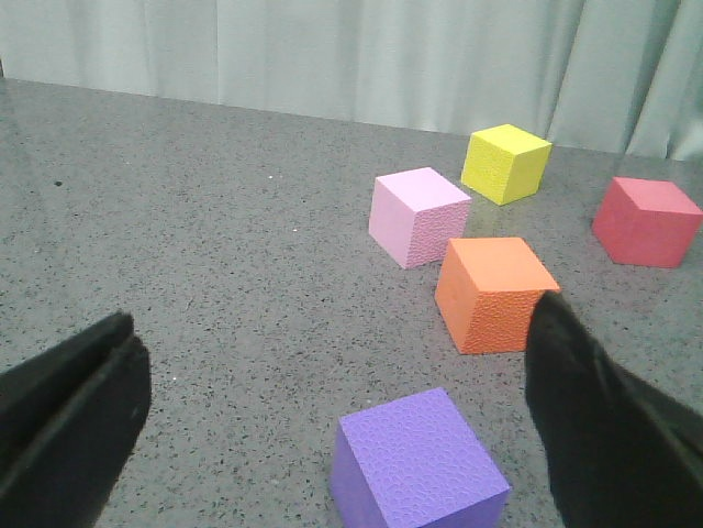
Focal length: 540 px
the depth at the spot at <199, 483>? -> Maybe 0.291 m.
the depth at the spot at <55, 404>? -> Maybe 0.072 m.
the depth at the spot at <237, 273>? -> Maybe 0.438 m.
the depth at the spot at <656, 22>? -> Maybe 0.638 m.
